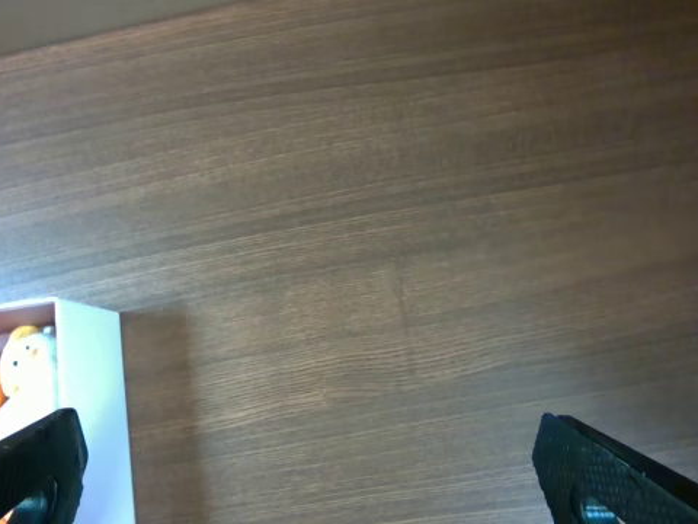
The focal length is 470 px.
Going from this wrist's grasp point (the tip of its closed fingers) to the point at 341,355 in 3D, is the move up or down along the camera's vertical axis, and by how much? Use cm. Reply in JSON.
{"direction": "down", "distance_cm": 4.1}

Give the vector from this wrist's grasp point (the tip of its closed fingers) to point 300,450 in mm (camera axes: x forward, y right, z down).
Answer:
(270, -32, 112)

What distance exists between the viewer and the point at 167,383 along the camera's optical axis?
1.222 feet

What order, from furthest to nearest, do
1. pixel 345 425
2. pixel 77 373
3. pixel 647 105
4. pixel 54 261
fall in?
pixel 647 105, pixel 54 261, pixel 345 425, pixel 77 373

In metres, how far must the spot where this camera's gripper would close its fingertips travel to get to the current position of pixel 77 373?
0.289

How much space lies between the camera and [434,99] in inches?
17.16

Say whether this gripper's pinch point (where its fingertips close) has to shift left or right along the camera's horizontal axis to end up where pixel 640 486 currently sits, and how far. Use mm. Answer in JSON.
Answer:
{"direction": "right", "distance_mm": 47}

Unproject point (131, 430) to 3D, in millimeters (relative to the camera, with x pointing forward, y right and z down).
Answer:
(364, -173, 134)

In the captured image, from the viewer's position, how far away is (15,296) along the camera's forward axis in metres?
0.386

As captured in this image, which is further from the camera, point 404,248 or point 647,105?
point 647,105

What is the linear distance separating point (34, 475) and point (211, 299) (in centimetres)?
32.1

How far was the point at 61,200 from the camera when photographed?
40.6 cm

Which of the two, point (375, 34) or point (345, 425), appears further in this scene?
point (375, 34)

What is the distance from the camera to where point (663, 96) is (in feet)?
1.447

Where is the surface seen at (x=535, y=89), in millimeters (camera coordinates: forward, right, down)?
(440, 171, -158)

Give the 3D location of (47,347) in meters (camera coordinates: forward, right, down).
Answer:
(0.345, -0.230, 0.065)

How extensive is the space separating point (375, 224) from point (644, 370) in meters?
0.243

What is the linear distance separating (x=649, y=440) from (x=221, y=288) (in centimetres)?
35.6

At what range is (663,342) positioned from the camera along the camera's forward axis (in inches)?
15.36

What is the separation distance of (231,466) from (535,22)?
1.576 ft

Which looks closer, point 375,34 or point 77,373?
point 77,373

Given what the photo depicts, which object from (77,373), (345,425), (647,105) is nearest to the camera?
(77,373)

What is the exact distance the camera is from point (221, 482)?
0.357 metres

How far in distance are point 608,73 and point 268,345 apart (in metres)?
0.394

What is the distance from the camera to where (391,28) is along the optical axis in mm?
452

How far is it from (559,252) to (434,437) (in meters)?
0.185

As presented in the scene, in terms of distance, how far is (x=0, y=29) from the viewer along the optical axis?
0.412 m
